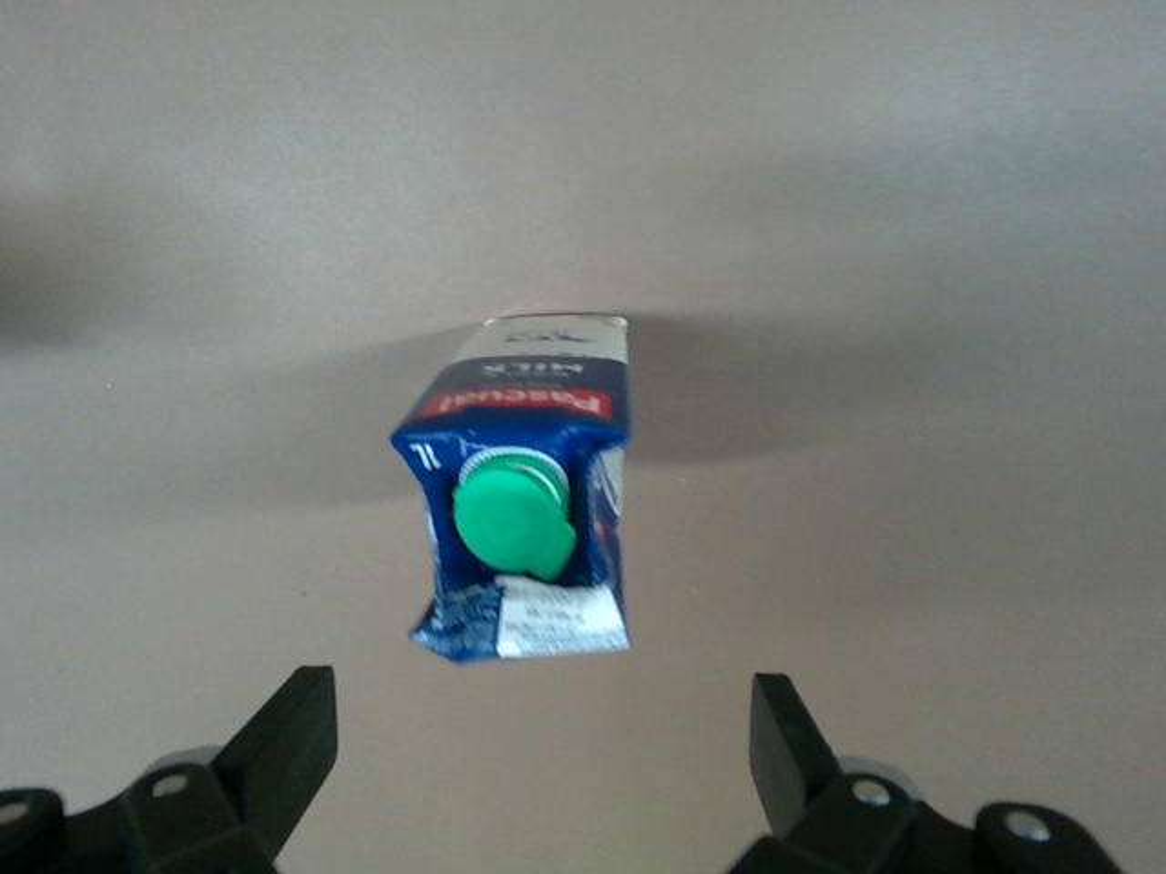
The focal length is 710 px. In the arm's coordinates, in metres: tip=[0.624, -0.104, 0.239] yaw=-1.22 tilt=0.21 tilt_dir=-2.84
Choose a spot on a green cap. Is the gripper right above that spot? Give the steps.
Green cap: at (512, 505)
Where the gripper would land: (553, 620)
Error right in the image ≈ -0.010 m
Error up in the image ≈ 0.037 m
Image right, in the arm's axes = (cos(yaw), sin(yaw)) = (cos(-1.22), sin(-1.22)) = (0.344, -0.939)
Image up, in the arm's axes = (-sin(yaw), cos(yaw)) = (0.939, 0.344)
Move = error right × image right + error up × image up = -0.010 × (0.344, -0.939) + 0.037 × (0.939, 0.344) = (0.031, 0.022) m
Target = tip + move = (0.624, -0.104) + (0.031, 0.022) = (0.655, -0.082) m
Distance to move = √(0.031² + 0.022²) = 0.038 m
Lined up (within 0.02 m)? 0.038 ≥ 0.02, so no
